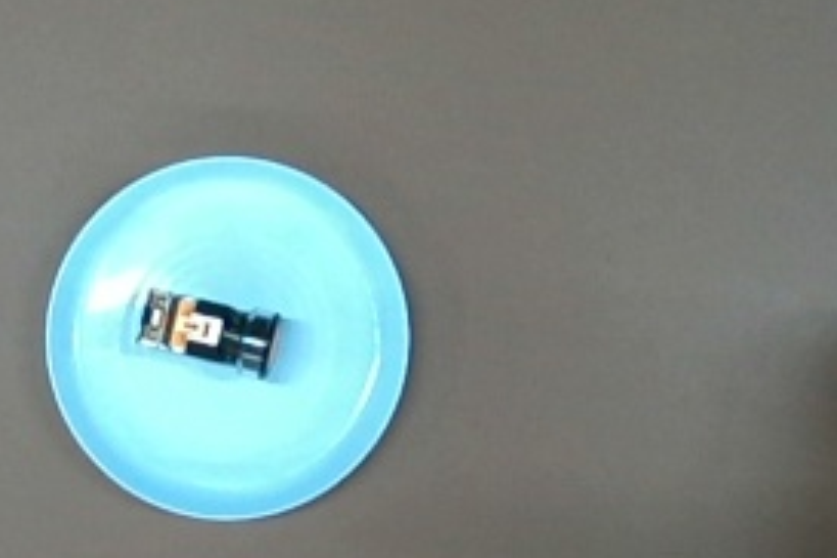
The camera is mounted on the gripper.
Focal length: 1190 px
9 centimeters of clearance, enough for the blue plate? Return JSON. -> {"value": false}
What depth does the camera see the blue plate at in centimeters? Return JSON. -> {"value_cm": 62.2}
